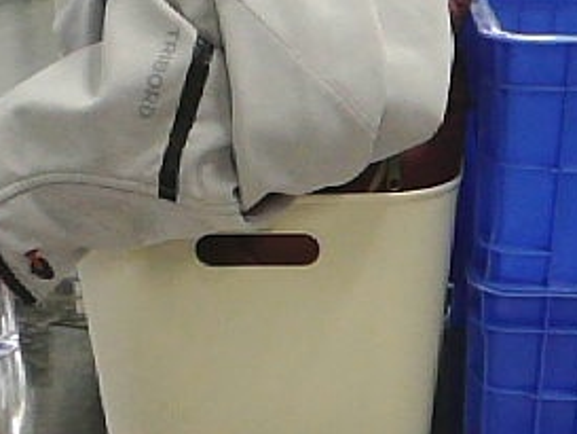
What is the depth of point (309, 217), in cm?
63.2
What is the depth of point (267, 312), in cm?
66.3
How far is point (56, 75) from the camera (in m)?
0.560
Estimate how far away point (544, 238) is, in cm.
65.2
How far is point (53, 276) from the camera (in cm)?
58.4
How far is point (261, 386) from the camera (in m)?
0.687
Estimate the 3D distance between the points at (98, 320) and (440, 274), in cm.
22.5
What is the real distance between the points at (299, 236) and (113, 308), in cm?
12.9
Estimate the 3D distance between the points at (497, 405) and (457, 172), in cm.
16.1
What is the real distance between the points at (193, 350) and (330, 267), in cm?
10.6
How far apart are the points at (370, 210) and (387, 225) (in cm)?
1.4
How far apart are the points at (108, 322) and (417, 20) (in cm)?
27.3
